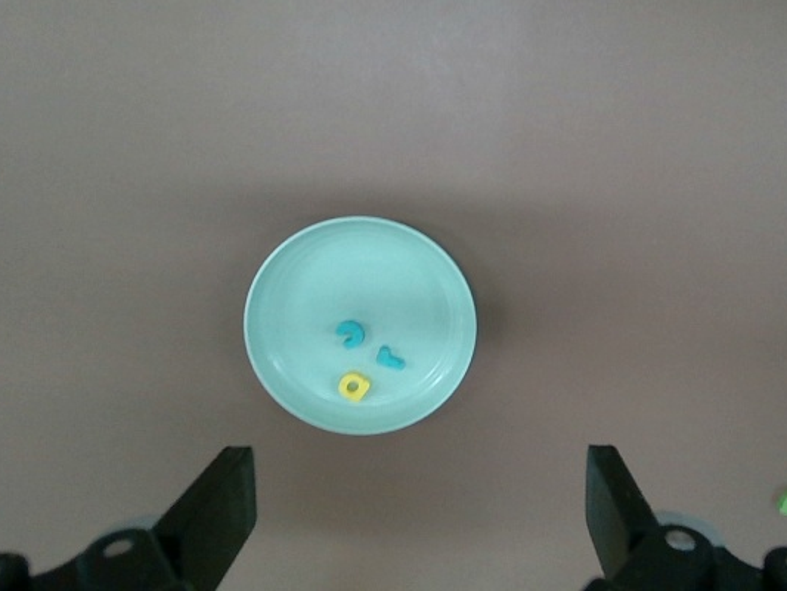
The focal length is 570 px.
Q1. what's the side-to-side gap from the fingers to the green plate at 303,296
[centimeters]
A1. left by 12.7

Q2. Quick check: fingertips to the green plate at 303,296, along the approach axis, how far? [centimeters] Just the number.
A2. 34.2

